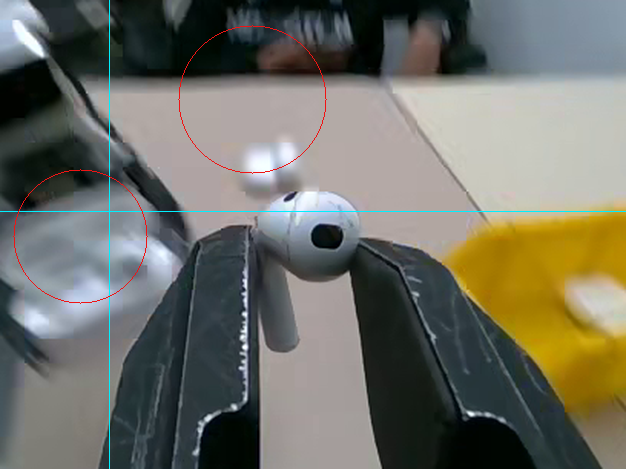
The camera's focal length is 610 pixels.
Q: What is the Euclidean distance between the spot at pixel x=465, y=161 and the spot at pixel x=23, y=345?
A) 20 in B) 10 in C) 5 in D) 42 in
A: A) 20 in
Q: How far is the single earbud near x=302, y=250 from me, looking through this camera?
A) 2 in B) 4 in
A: B) 4 in
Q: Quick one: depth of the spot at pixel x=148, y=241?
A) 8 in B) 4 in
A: A) 8 in
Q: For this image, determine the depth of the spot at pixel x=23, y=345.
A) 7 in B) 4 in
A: A) 7 in
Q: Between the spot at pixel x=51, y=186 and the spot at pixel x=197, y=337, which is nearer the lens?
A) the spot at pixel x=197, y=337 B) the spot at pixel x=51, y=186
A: A) the spot at pixel x=197, y=337
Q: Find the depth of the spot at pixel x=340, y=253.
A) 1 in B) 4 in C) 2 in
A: B) 4 in
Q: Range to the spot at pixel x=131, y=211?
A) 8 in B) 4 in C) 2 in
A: A) 8 in
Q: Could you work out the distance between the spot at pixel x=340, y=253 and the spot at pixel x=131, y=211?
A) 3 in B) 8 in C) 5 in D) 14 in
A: C) 5 in
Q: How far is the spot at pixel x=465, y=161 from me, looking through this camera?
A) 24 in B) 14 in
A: A) 24 in
